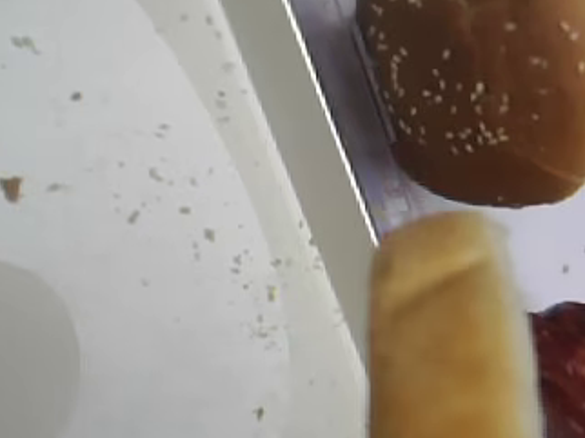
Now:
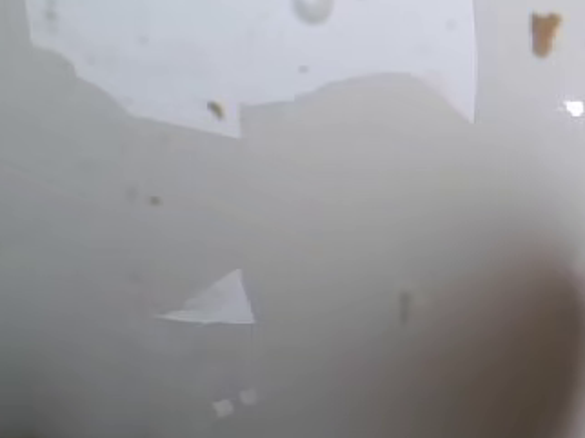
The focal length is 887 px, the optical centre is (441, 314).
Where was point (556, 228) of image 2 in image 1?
[57, 307]
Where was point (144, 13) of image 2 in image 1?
out of view
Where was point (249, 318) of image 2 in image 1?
out of view
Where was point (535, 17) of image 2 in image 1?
[2, 180]
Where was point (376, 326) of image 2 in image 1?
out of view
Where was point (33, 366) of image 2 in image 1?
out of view
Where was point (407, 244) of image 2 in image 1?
out of view
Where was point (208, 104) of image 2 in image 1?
out of view
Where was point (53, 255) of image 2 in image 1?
out of view
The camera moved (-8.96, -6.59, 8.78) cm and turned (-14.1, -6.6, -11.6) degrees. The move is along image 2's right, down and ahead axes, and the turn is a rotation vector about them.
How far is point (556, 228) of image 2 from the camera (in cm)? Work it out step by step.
Same point in image 1: (57, 307)
Lens distortion: small
Without the rotation = (57, 307) rotated by (14.1, 6.6, 11.6) degrees = (191, 22)
Disparity in x = 191 - 556 = -365 px
Pixels from centre = 191 - 441 = -250 px
Depth = (focal length × move right - pixels from centre × move ahead) / disparity = (887 × (-8.96) - (-250) × 8.78) / (-365) = (-7947.52 - (-2195)) / (-365) = -5752.52 / (-365) = 15.8 cm
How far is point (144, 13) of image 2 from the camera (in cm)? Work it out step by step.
Same point in image 1: out of view, so can't triangulate
Estimated depth ≈ 11.8 cm
